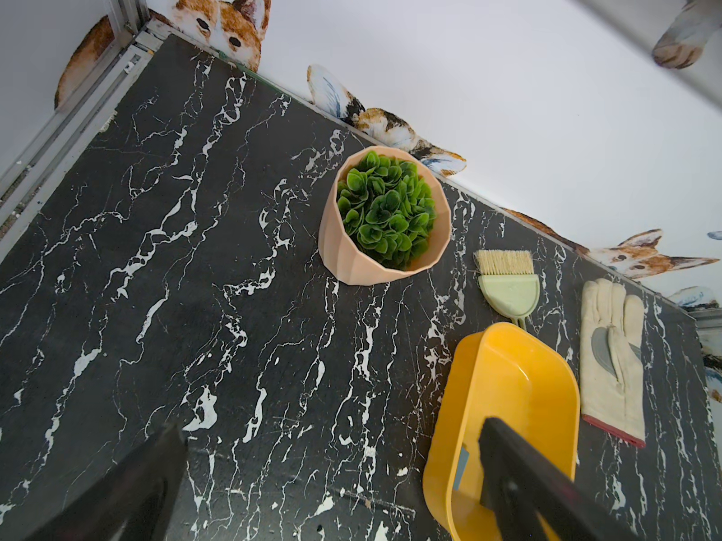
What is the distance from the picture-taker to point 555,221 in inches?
23.26

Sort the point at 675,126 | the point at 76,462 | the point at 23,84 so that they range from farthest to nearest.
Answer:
the point at 675,126 → the point at 23,84 → the point at 76,462

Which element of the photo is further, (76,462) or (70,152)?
(70,152)

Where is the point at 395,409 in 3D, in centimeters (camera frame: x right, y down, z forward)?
(4.1, 16.2, 38.7)

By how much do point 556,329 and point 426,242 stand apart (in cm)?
33.0

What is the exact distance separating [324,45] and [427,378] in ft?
1.456

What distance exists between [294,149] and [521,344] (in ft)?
1.318

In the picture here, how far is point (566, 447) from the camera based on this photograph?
39.6 centimetres

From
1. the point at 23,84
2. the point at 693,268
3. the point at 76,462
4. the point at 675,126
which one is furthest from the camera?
the point at 693,268

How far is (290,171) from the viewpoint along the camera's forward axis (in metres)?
0.415

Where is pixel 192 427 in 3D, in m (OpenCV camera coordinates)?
(-0.173, 0.150, 0.297)

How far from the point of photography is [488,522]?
39.0cm

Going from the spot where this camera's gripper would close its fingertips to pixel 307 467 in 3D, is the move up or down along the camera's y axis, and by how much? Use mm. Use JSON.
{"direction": "down", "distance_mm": 153}

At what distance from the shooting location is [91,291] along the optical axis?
290 millimetres

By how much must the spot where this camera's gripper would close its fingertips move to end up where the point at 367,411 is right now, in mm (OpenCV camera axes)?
(13, 111, 276)

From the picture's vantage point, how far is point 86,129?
33.2cm

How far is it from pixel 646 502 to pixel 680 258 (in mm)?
391

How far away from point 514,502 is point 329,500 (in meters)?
0.310

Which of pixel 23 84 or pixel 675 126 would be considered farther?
pixel 675 126

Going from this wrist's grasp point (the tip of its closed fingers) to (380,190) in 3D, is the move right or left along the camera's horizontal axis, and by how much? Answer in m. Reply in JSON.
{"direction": "right", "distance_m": 0.027}

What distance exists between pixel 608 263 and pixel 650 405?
24.7cm

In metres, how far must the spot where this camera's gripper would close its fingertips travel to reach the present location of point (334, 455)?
0.291

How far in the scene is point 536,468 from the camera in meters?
0.079

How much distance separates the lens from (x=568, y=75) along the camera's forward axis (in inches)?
14.80

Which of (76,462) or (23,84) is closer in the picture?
(76,462)

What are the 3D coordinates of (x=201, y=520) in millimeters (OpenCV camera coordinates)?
(-154, 225, 283)

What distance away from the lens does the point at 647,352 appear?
0.610 m
